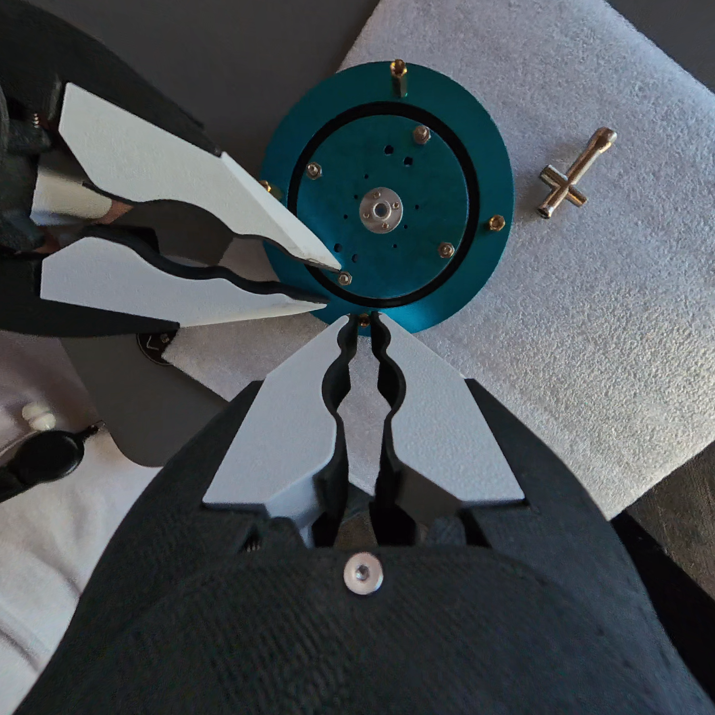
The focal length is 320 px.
The camera is separated from point (634, 256) by 16.7 centimeters.
Point (419, 200) lies at roughly 14.8 centimeters from the camera.
Out of point (30, 235) and point (383, 17), the one further from the camera is point (383, 17).
The camera is separated from point (131, 9) by 16.8 centimeters.
The z-distance from the camera to point (346, 175) is 15.0 centimeters.
Along the camera's viewing axis, point (364, 431) is 20.2 centimeters out.
As the crow flies, point (364, 431) to point (131, 9) is 26.0 centimeters.
